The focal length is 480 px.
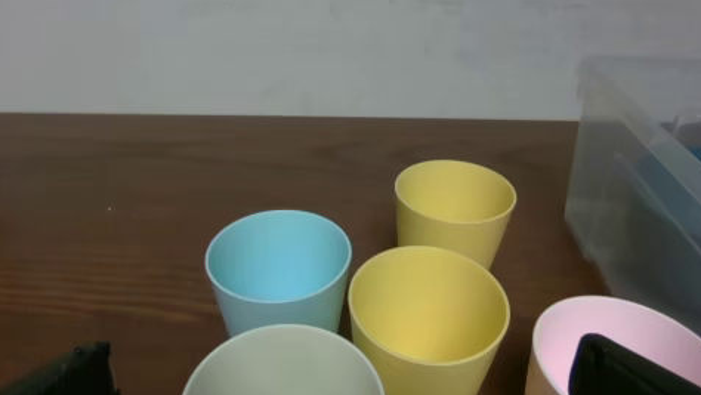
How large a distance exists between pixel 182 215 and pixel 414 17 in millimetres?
333

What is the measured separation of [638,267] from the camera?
0.919 ft

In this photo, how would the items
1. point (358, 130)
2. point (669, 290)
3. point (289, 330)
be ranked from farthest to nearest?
point (358, 130)
point (669, 290)
point (289, 330)

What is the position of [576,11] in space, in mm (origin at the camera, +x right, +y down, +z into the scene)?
(249, -207, 536)

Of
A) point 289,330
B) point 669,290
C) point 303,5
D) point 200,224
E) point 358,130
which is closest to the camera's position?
point 289,330

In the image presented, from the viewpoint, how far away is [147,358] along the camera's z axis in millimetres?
295

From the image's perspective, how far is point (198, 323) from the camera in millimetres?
321

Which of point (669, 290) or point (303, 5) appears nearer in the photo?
point (669, 290)

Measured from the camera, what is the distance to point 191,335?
31.2cm

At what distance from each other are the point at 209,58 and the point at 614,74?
42.4cm

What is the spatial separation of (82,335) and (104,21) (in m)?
0.392

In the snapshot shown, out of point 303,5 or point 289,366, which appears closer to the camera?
point 289,366

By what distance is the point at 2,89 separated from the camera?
587mm

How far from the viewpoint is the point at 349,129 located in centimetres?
57.9

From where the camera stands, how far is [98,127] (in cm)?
56.9

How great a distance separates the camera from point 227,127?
1.889 feet

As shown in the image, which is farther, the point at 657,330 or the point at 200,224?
the point at 200,224

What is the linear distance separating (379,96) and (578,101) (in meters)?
0.244

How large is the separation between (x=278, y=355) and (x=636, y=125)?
23.8 cm

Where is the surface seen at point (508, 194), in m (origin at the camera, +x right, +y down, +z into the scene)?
(0.100, -0.002, 0.310)

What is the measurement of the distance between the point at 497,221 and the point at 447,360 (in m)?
0.086

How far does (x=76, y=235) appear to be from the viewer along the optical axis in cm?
39.5

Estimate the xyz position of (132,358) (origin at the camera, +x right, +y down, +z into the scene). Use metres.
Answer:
(-0.137, 0.101, 0.295)
